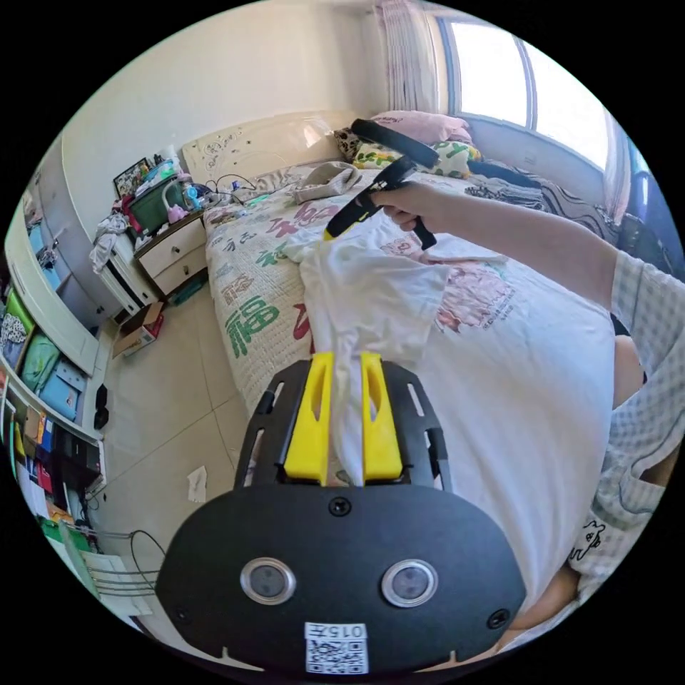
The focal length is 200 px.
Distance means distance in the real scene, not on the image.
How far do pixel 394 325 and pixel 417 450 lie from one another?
193mm

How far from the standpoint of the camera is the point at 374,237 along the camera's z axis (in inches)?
14.71

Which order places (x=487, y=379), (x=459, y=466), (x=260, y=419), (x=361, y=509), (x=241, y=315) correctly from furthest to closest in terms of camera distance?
(x=241, y=315) > (x=487, y=379) > (x=459, y=466) > (x=260, y=419) > (x=361, y=509)

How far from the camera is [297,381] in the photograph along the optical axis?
0.096 m

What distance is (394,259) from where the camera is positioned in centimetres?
30.6

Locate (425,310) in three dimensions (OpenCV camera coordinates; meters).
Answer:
(0.106, -0.051, 0.250)

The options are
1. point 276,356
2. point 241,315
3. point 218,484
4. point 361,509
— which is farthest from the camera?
point 218,484

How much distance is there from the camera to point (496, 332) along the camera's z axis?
218 mm

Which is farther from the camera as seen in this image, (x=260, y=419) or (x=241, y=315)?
(x=241, y=315)

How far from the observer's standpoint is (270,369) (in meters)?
0.231

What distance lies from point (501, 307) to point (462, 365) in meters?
0.135

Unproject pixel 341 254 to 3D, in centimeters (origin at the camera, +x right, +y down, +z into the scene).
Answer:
(-0.8, -17.5, 34.5)

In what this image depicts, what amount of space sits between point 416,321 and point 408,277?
3.37 inches

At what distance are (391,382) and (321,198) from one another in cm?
76.2

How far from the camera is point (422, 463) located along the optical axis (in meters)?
0.061

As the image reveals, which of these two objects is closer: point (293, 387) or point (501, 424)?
point (293, 387)

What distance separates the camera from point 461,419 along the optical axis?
167 mm

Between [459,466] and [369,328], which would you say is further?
[369,328]

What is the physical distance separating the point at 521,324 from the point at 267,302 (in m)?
0.392

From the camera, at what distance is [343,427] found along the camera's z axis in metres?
0.177

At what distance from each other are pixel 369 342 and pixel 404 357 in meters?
0.044

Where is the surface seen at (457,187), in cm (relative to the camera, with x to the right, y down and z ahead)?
(52.5, -76.3, 66.8)

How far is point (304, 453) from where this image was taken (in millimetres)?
65
